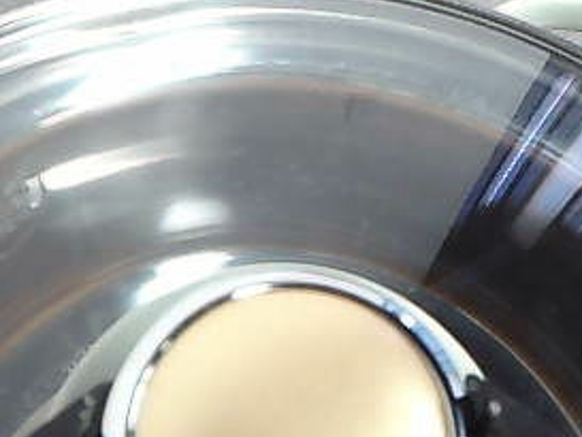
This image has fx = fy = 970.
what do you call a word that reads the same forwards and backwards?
it's called a palindrome.

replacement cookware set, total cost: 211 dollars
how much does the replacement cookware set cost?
it costs 211 dollars.

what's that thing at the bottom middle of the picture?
it looks like a round cream-coloured knob or cap with a shiny metallic rim.

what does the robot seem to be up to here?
maybe handling a lid, but it's hard to tell

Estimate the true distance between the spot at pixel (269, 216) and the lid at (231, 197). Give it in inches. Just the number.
0.4

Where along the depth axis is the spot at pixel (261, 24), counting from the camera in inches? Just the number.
8.8

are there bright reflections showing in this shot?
yep, there are some

